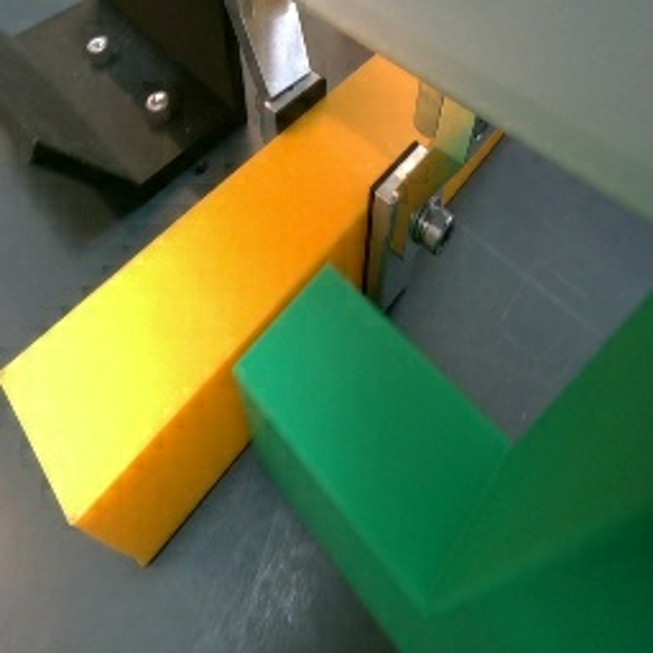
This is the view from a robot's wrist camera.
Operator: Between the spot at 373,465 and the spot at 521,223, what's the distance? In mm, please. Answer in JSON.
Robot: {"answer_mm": 124}
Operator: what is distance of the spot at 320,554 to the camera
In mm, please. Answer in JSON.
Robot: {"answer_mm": 111}
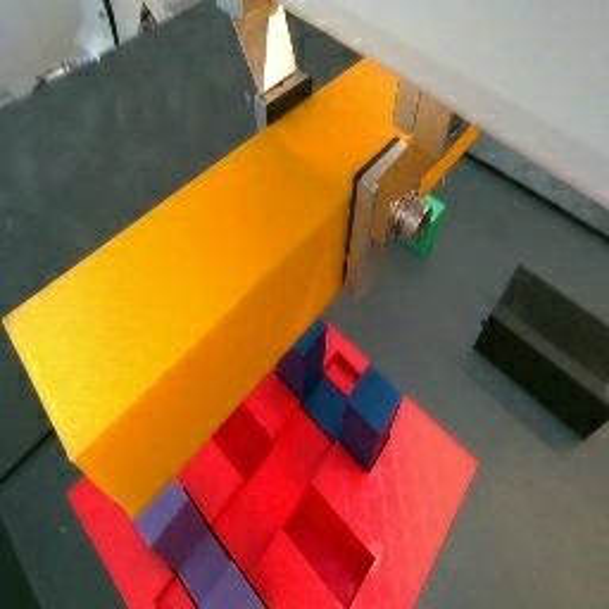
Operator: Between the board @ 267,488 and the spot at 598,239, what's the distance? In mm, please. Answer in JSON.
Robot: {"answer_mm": 492}
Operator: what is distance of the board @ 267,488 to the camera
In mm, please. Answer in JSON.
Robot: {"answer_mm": 297}
